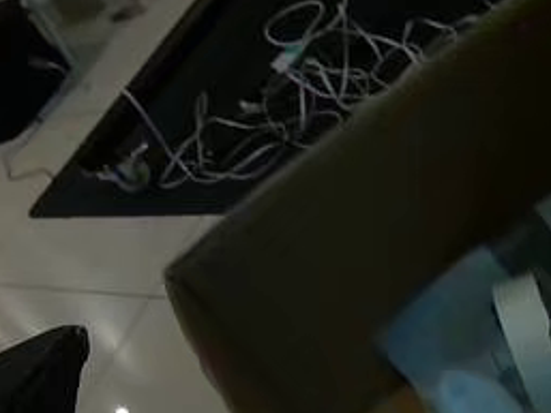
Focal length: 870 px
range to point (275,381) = 50.8 centimeters
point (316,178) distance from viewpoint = 46.4 centimeters
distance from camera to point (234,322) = 48.0 centimeters
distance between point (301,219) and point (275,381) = 10.4 centimeters
